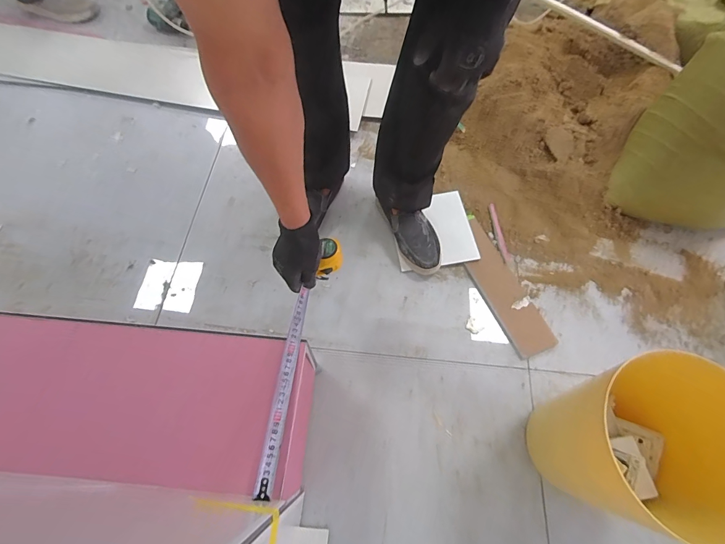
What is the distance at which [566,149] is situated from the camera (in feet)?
2.918

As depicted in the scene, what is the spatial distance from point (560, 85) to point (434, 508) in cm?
110.3

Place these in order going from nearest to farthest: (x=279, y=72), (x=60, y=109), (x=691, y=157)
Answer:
(x=279, y=72), (x=691, y=157), (x=60, y=109)

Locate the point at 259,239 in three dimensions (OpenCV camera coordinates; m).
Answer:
(-0.247, -0.077, 0.848)

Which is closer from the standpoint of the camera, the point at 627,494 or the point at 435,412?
the point at 627,494

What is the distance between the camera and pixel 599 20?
3.283 feet

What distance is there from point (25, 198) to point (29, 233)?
4.38 inches

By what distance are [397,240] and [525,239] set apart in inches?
12.64

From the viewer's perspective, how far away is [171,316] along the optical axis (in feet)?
2.465

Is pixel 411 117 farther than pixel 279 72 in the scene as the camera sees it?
Yes

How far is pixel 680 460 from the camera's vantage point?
1.752 ft

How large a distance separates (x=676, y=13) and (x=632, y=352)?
920 millimetres

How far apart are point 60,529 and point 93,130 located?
36.47 inches

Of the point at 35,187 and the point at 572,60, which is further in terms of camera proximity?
the point at 572,60

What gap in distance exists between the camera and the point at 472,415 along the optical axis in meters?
0.682

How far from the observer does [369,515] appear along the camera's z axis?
1.933ft

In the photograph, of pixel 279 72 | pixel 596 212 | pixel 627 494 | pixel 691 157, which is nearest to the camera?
pixel 279 72

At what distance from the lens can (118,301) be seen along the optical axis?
75.4 cm

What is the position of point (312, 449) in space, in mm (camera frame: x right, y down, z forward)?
(-90, 321, 638)

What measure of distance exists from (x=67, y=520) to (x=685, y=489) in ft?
2.936

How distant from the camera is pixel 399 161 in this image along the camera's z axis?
0.714 m

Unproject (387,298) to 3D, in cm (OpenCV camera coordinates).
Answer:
(5.7, 5.9, 79.0)

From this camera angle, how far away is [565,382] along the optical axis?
711 mm
